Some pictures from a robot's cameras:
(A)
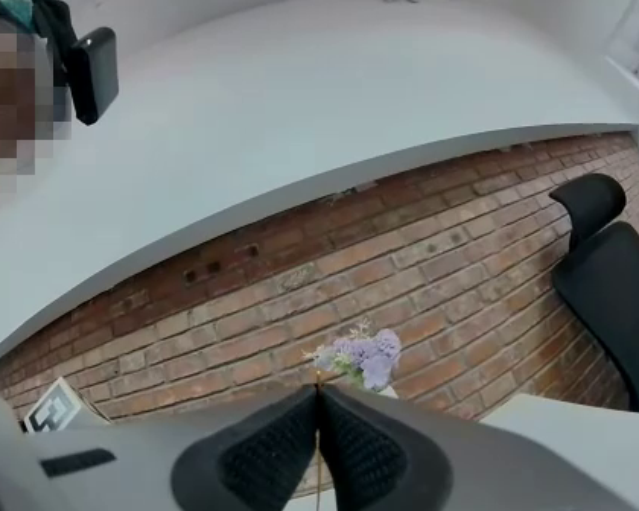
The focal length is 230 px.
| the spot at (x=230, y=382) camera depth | 49.5 centimeters |
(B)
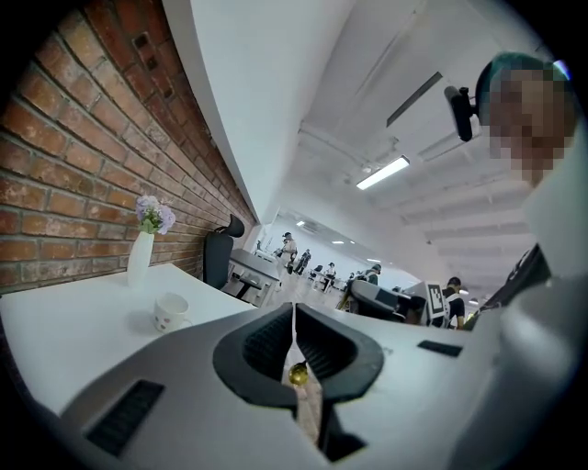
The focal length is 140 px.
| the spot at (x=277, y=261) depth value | 396.7 centimeters |
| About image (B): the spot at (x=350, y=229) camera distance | 361.7 centimeters |
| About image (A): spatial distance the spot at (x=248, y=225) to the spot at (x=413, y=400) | 63.0 centimeters |
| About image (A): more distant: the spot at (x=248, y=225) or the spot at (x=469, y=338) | the spot at (x=248, y=225) |
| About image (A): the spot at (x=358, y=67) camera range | 69.5 centimeters |
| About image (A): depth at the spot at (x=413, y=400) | 45.4 centimeters |
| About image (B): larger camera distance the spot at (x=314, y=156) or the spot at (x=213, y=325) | the spot at (x=314, y=156) |
